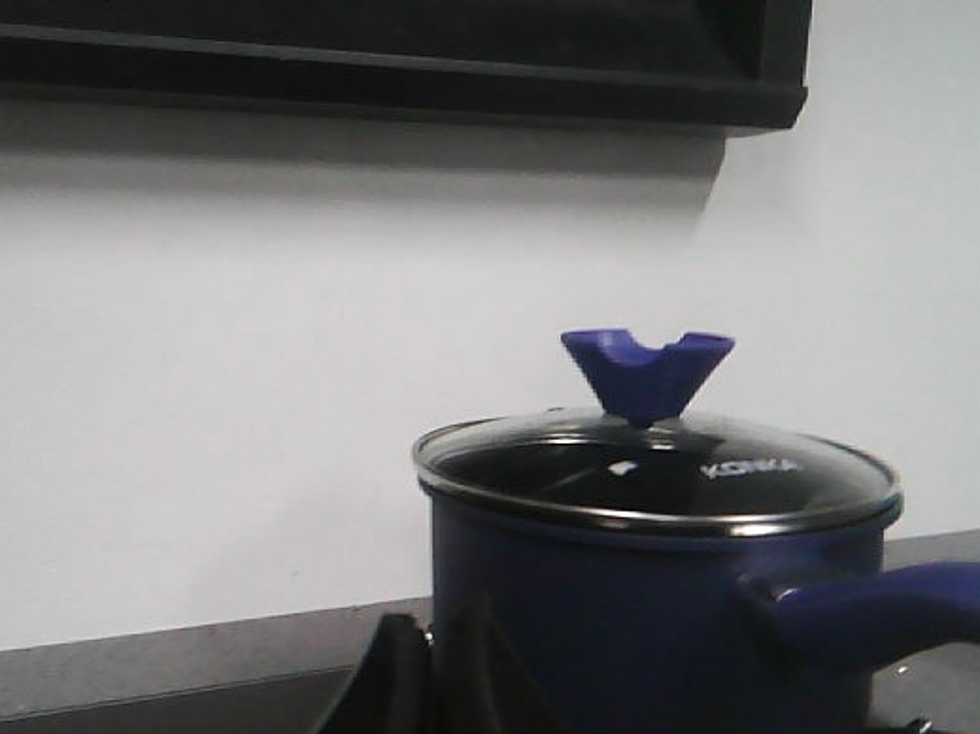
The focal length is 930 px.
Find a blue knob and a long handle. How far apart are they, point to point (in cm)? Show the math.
Blue knob: at (644, 368), depth ~ 31.5 cm
Long handle: at (916, 610), depth ~ 21.1 cm
Difference in the image plane ~ 7.0 cm
Depth difference = 31.5 - 21.1 = 10.4 cm
Straight-line distance = sqrt(difference in the image plane**2 + depth difference**2) = sqrt(7.0**2 + 10.4**2) = 12.5 cm
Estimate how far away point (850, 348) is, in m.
0.693
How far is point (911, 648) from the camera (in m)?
0.220
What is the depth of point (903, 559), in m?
0.691
